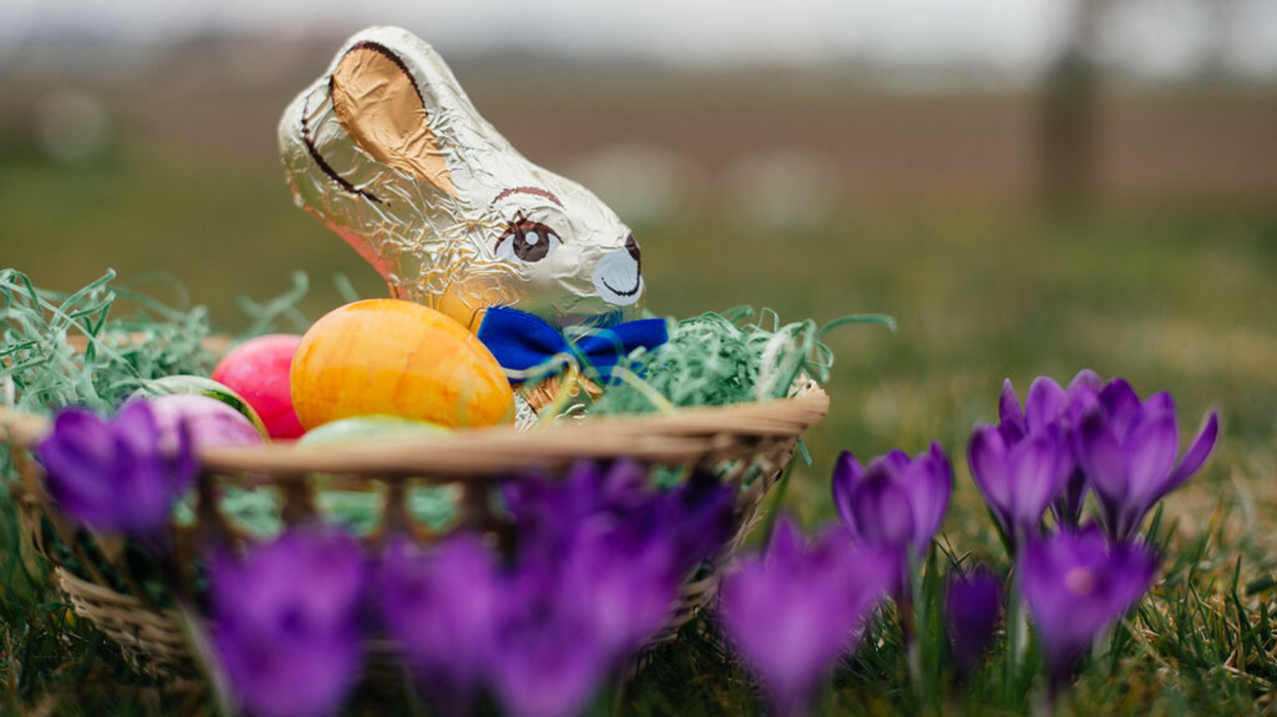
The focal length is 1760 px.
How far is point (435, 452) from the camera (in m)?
0.380
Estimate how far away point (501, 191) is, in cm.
51.6
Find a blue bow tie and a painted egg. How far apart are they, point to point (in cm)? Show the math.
Blue bow tie: pixel (549, 342), depth ≈ 50.7 cm
Painted egg: pixel (396, 368), depth ≈ 46.7 cm
Gap across the image ≈ 3.9 cm
Depth gap = 50.7 - 46.7 = 4.0 cm
Distance = √(gap across the image² + depth gap²) = √(3.9² + 4.0²) = 5.6 cm
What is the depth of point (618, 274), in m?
0.513
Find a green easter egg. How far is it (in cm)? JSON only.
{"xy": [369, 430], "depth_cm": 43.0}
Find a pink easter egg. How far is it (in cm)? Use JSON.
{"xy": [202, 423], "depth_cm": 44.1}
